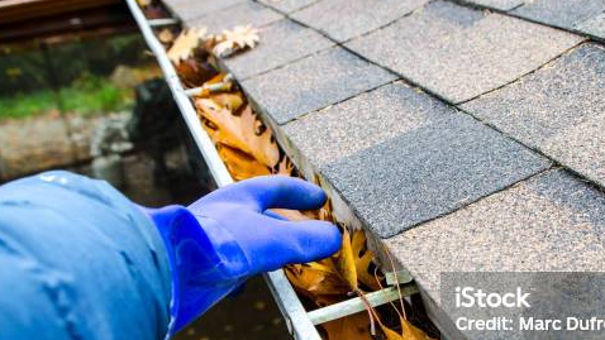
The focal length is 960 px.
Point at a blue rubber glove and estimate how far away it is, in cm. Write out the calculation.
Location: (237, 239)
Edges: (174, 269), (323, 199)
Apparent size = sqrt((323 - 174)^2 + (269 - 199)^2) = 165 px
Physical size ≈ 18.0 cm
Depth = focal length * physical size / apparent size = 960 * 18.0 / 165 = 104.7 cm
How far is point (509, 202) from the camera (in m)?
0.982
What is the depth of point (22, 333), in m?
0.733
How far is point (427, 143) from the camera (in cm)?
112.1
